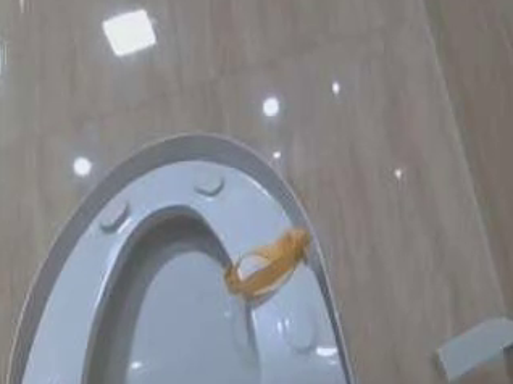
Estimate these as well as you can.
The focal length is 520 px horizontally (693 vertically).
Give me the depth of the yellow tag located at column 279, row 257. The depth is 565 millimetres.
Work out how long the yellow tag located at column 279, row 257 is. I'd put the yellow tag located at column 279, row 257 at 96 millimetres.
